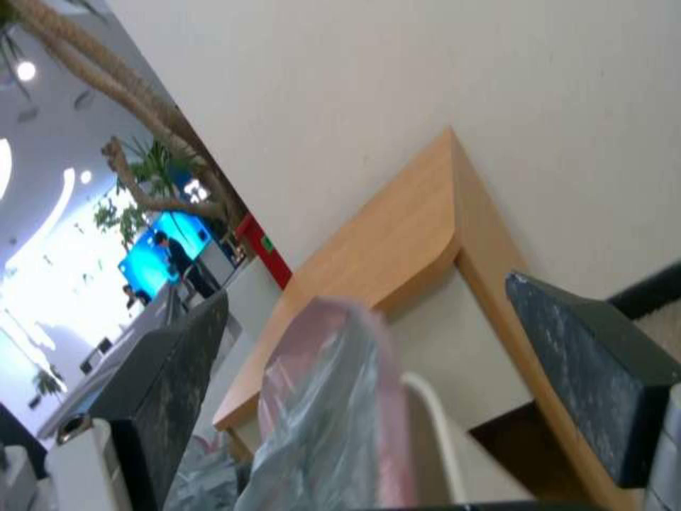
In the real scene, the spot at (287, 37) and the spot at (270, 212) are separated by 0.269 m, point to point.
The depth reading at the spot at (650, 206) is 0.592 m.
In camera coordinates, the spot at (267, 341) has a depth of 0.575 m.
